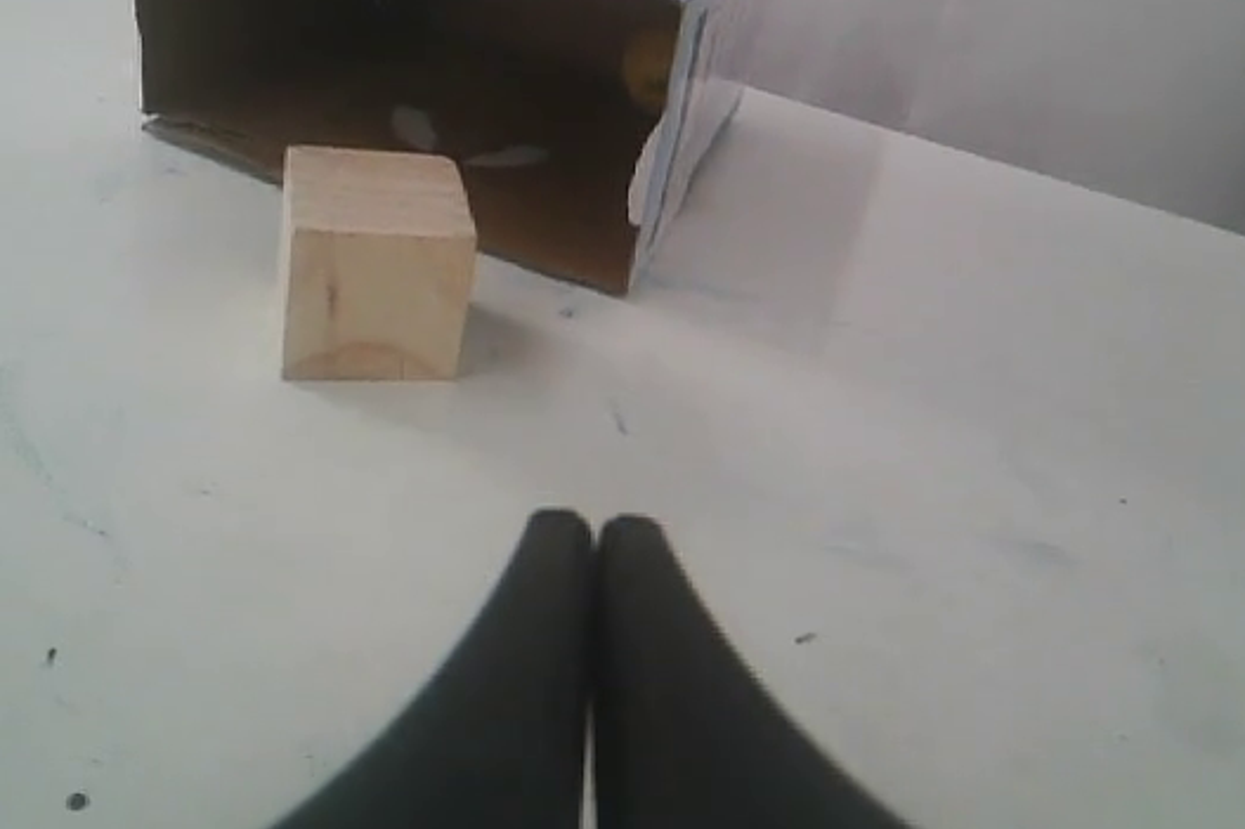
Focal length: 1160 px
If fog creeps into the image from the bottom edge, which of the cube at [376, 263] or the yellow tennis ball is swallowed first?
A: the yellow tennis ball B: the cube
B
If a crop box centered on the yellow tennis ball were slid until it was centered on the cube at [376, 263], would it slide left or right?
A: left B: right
A
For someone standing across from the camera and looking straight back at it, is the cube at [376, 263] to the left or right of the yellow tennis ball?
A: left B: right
B
